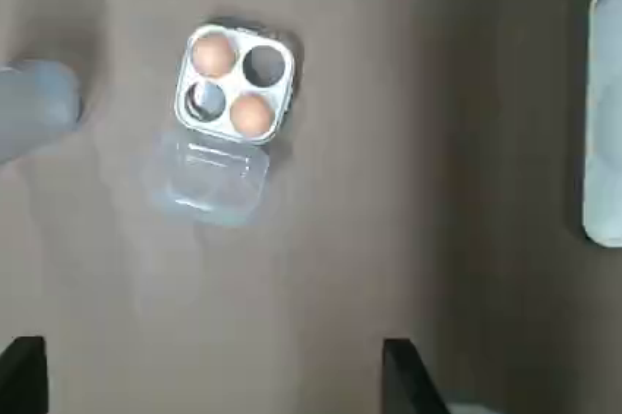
the egg carton at (261, 73) left/right from fingers:
Right: 0.5 in.
EE-frame delta to the brown egg at (250, 111):
Right: 0.2 in, up: 2.0 in, forward: 15.5 in.
the egg carton at (261, 73) distance along gripper axis:
16.5 in.
